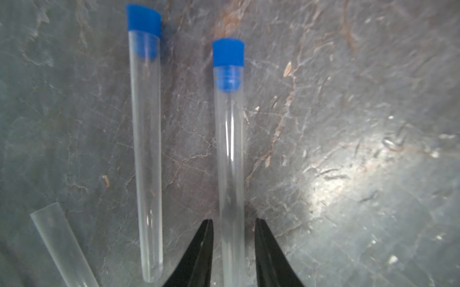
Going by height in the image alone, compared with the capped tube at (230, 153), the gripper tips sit lower.
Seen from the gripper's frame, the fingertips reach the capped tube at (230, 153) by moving 0 centimetres to the left, 4 centimetres up and 2 centimetres forward.
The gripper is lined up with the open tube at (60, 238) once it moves 14 centimetres to the left and 4 centimetres down.
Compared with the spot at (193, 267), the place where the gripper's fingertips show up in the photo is higher.
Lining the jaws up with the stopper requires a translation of 0 centimetres to the left and 9 centimetres up.
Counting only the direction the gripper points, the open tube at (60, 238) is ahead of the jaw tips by 2 centimetres.
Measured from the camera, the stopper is 8 centimetres away.
